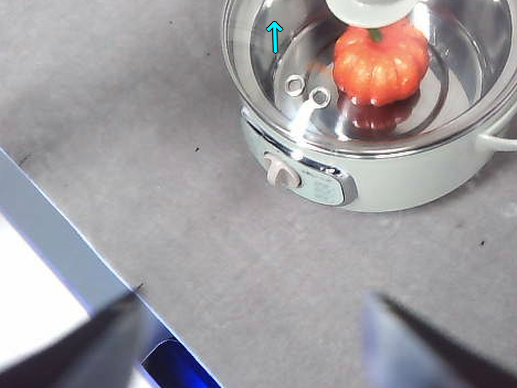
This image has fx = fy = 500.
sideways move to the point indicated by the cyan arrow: 19 millimeters to the right
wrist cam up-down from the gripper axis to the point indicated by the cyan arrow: 61 millimeters up
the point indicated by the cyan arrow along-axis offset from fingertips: 384 millimeters
